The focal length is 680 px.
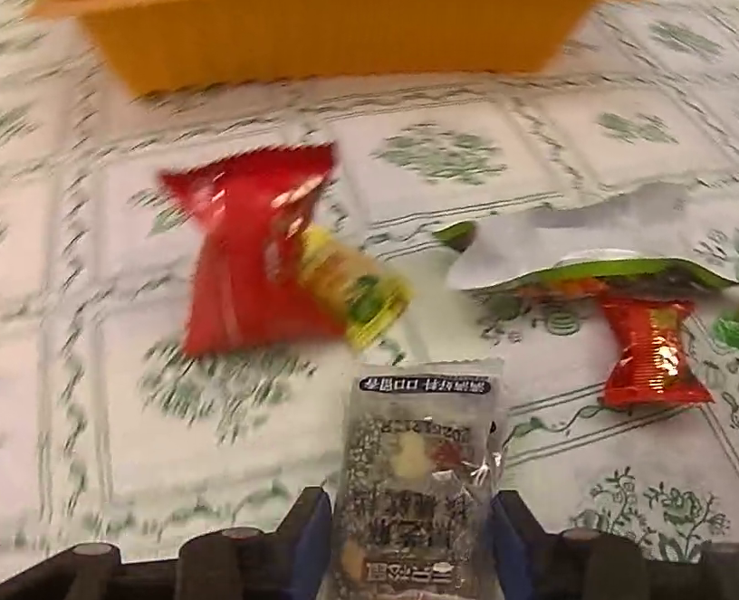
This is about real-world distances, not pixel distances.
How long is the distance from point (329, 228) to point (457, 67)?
4.89 inches

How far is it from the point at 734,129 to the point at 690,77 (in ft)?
0.165

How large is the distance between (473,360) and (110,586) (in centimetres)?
14.4

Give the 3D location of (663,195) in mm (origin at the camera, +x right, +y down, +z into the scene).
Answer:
(115, -43, 246)

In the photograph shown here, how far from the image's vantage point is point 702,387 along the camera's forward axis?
0.187 m

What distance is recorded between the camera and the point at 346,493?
145 millimetres

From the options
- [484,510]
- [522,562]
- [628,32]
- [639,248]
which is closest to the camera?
[522,562]

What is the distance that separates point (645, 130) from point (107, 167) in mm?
242

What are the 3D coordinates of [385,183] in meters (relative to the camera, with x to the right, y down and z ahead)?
(0.006, -0.046, 0.262)

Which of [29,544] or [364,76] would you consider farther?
[364,76]

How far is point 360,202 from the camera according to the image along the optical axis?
255 millimetres

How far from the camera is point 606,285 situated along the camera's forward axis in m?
0.209

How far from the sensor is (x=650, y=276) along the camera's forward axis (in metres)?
0.209

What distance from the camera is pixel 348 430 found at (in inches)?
6.08

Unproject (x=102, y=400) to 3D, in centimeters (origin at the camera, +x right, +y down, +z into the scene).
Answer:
(-8.2, 3.0, 19.5)

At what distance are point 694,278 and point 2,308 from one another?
0.243 m

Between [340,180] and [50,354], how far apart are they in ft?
0.418

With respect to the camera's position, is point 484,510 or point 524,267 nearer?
point 484,510

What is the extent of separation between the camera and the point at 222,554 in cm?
9.1

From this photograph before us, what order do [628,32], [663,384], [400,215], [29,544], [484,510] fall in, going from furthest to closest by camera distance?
[628,32] → [400,215] → [663,384] → [29,544] → [484,510]

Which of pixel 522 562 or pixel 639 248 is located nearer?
pixel 522 562

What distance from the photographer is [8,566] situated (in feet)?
0.517

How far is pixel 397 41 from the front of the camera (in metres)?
0.290
